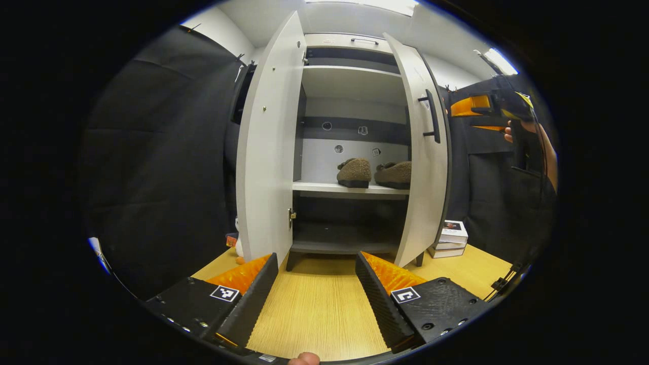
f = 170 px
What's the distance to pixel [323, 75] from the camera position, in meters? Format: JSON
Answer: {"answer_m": 0.481}
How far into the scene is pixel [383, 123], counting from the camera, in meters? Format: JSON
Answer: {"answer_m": 0.668}
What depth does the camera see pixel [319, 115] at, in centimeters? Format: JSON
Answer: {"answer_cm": 68.3}
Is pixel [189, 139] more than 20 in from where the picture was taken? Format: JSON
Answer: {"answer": true}
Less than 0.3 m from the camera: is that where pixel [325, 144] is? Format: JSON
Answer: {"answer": false}
